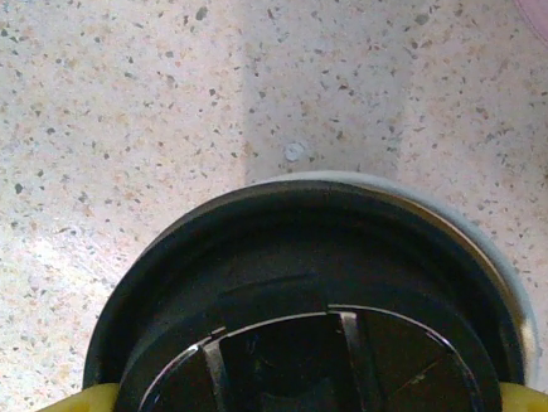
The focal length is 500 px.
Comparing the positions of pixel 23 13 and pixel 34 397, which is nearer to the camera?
pixel 23 13

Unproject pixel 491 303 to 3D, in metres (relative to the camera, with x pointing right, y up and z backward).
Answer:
(0.041, -0.018, -0.089)

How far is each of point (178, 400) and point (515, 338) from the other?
62 mm

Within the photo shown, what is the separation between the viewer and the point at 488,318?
0.09m

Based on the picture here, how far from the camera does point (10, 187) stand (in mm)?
213

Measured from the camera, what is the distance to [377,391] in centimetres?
7.7

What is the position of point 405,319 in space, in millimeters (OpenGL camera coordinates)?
(21, -18, -76)

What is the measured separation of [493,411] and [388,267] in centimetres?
2.9

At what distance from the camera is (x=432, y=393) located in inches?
3.08

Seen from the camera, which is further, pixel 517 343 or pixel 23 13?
pixel 23 13

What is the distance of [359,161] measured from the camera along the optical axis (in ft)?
0.67

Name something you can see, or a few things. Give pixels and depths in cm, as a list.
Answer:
- black lid [314, 354]: 7.8 cm

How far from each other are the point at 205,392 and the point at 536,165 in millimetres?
178

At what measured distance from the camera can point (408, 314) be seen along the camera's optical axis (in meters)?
0.07

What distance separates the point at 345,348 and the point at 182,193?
14.5 cm

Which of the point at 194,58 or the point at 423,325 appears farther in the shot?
the point at 194,58

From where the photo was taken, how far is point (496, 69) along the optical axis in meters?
0.19

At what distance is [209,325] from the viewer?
0.07m
